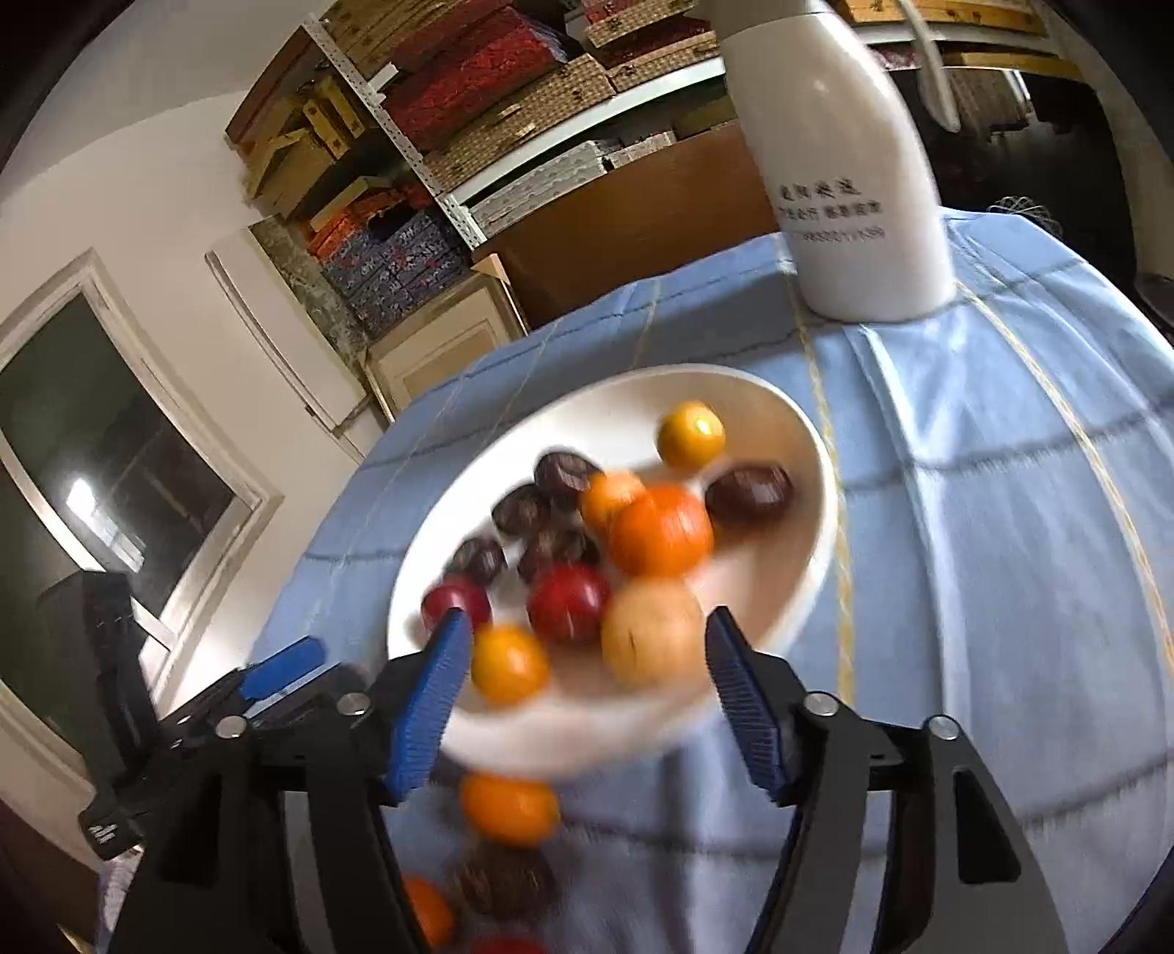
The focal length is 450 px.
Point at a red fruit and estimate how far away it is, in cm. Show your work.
Position in the image: (569, 597)
Edges: (556, 641), (578, 564)
Size in pixels = √((578 − 556)² + (641 − 564)²) = 80 px
Actual size ≈ 3.5 cm
Distance from the camera = focal length × actual size / size in pixels = 450 × 3.5 / 80 = 19.7 cm
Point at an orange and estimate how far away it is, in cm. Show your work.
Position in the image: (662, 534)
Edges: (621, 570), (701, 502)
Size in pixels = √((701 − 621)² + (570 − 502)²) = 105 px
Actual size ≈ 4.5 cm
Distance from the camera = focal length × actual size / size in pixels = 450 × 4.5 / 105 = 19.3 cm
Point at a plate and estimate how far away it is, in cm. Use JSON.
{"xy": [585, 723], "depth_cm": 17.6}
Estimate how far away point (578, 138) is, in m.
0.899
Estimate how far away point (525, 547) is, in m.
0.247
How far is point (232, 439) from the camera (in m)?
1.050
